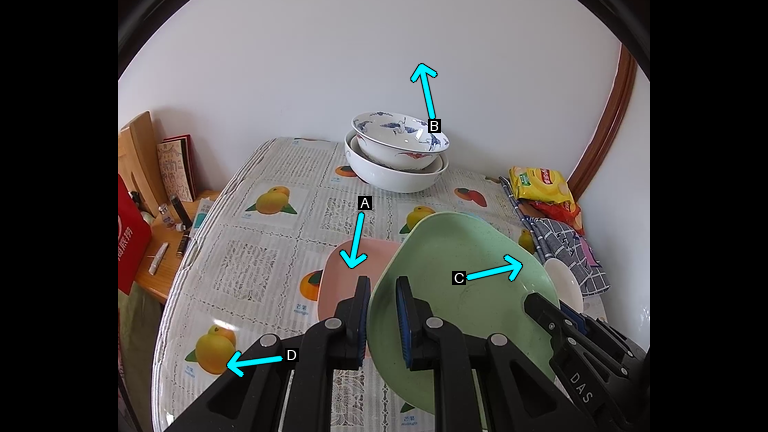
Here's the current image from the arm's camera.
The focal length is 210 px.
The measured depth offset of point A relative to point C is 9.7 centimetres.
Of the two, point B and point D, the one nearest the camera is point D.
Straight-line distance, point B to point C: 42.8 centimetres.
